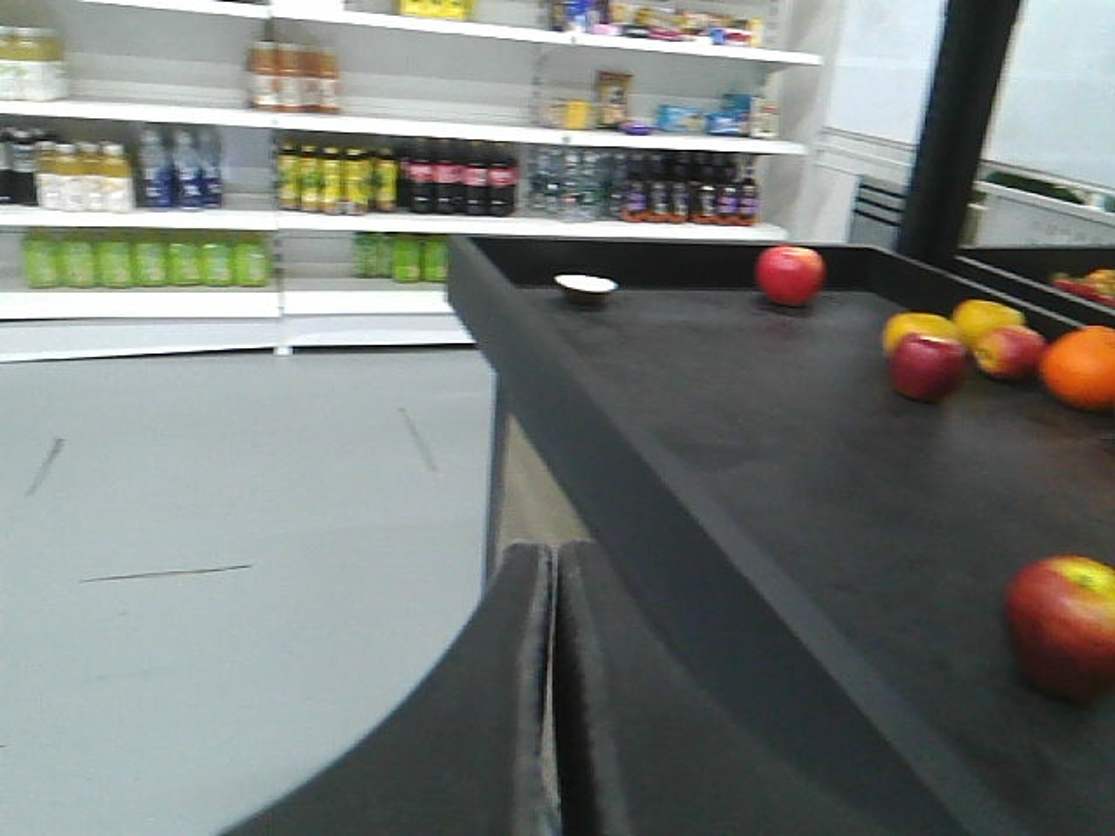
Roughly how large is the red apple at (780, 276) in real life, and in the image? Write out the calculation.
True size ≈ 10.0 cm
Endpoints: (755, 276), (824, 276)
Size in pixels = 824 - 755 = 69 px
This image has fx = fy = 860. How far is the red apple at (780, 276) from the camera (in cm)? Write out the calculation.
Depth = focal length · true size / size in pixels = 860 · 10.0 / 69 = 124.6 cm
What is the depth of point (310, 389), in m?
2.613
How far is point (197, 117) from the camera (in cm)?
261.9
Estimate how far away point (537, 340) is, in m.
0.868
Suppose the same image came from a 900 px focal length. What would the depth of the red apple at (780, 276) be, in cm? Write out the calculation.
Depth = focal length · true size / size in pixels = 900 · 10.0 / 69 = 130.4 cm
